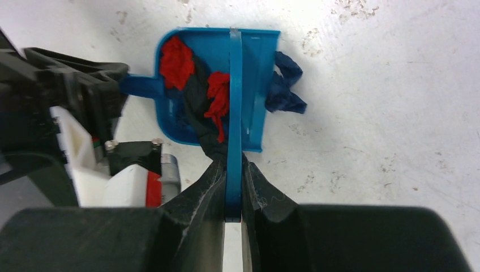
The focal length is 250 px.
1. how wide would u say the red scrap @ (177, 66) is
around 3.3 cm
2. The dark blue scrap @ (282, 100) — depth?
around 24.1 cm
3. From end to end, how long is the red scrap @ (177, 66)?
around 4.7 cm
